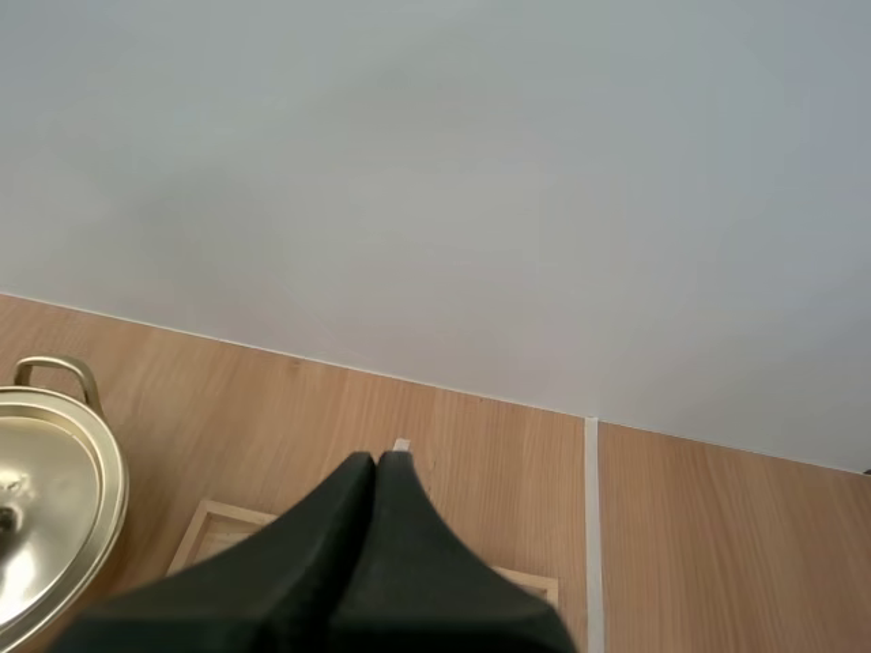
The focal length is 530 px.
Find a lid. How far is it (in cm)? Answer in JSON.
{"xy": [61, 463], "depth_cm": 33.2}
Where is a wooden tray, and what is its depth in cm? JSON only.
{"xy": [219, 527], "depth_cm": 37.9}
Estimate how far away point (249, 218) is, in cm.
36.2
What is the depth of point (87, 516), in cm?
31.7
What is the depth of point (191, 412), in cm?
44.2
